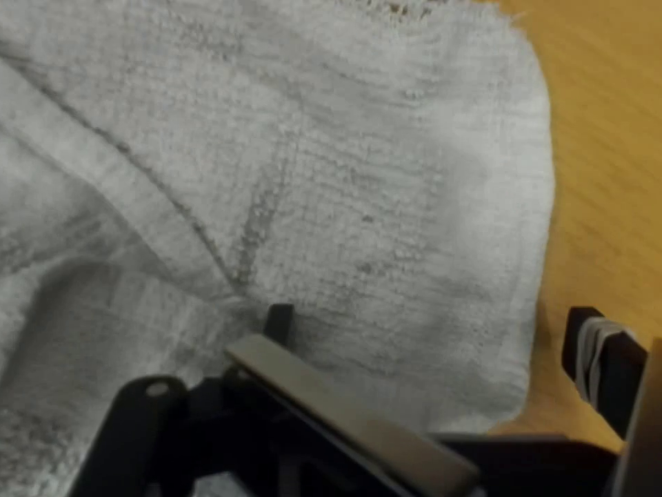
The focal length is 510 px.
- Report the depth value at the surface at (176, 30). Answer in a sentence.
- From where the picture was taken, the surface at (176, 30) is about 0.162 meters away.
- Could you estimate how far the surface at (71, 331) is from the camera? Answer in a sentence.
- The estimated depth of the surface at (71, 331) from the camera is 0.149 meters.
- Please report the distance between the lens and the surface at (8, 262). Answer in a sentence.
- In this image, the depth of the surface at (8, 262) is roughly 0.146 meters.
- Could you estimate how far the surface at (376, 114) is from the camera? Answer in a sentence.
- The surface at (376, 114) appears at a camera distance of 0.167 meters.
